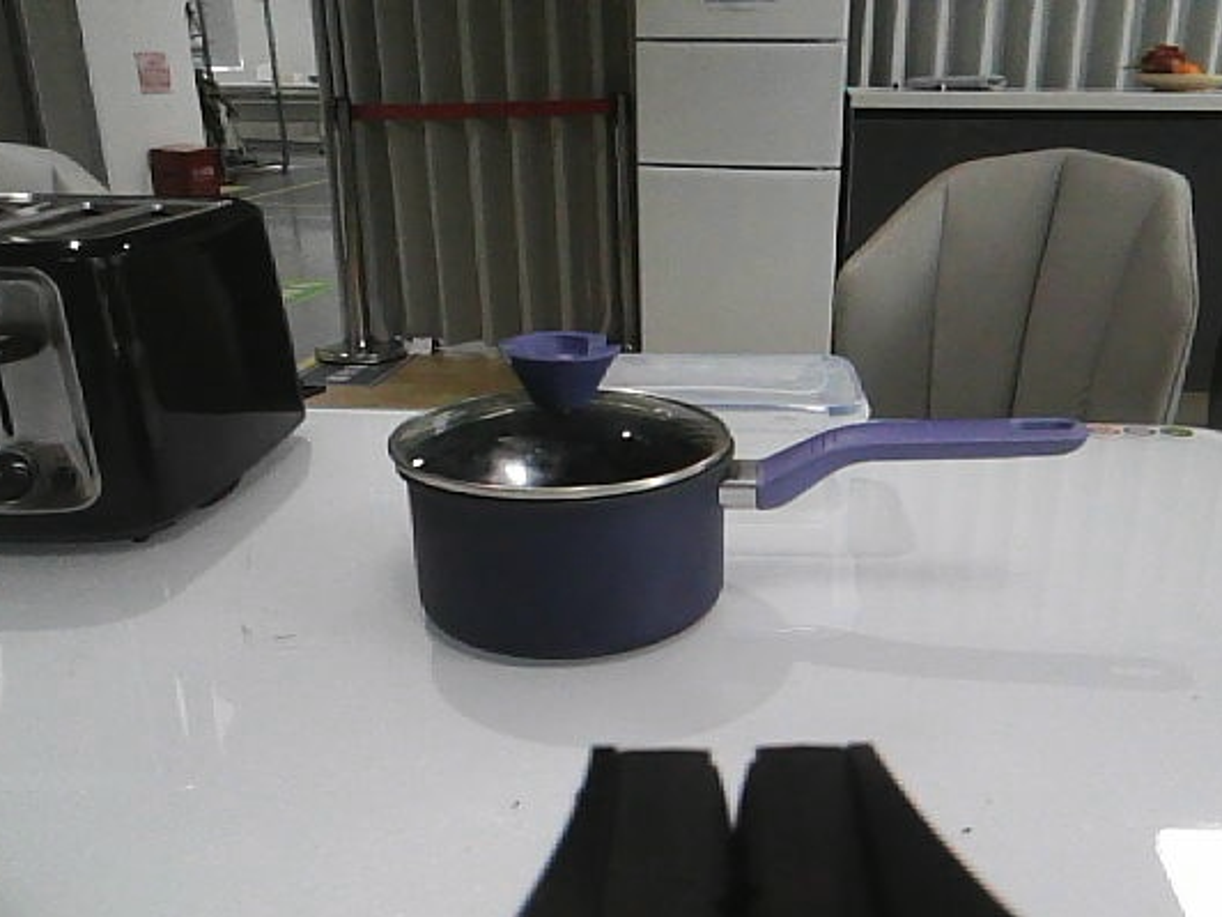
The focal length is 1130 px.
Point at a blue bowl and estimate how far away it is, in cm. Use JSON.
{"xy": [559, 366], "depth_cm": 54.7}
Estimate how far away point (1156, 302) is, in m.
1.420
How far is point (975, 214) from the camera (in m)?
1.613
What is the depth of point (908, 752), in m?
0.476
